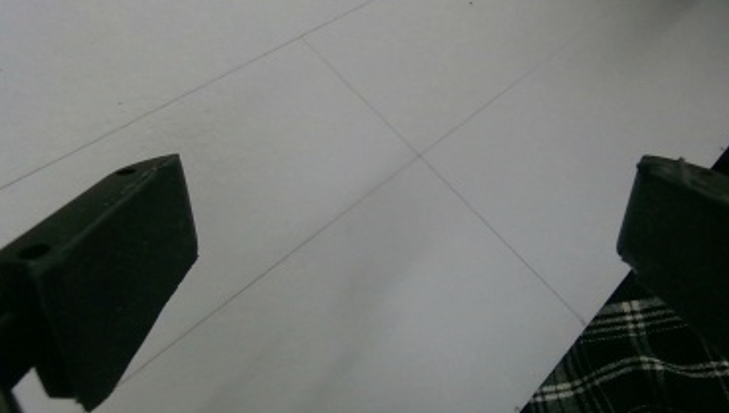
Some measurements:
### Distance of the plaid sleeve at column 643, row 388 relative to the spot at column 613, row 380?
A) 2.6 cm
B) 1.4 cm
B)

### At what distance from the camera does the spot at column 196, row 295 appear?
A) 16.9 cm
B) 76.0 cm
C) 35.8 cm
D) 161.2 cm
A)

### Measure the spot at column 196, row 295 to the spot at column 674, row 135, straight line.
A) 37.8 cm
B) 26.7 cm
B)

